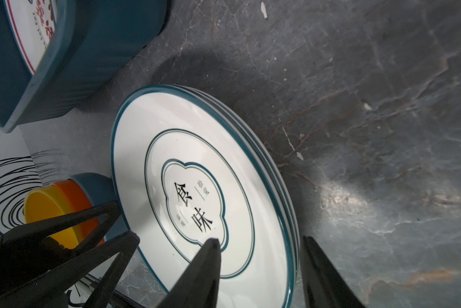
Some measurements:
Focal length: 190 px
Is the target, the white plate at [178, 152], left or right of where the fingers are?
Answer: left
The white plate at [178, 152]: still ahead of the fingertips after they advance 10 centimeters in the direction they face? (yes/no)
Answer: No
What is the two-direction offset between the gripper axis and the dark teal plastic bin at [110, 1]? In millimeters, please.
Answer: 86 left and 104 up
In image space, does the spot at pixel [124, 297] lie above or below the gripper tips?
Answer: Below
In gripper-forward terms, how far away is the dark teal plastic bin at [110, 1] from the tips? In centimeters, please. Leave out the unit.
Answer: 7
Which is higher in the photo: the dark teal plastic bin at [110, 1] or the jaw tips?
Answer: The dark teal plastic bin at [110, 1]
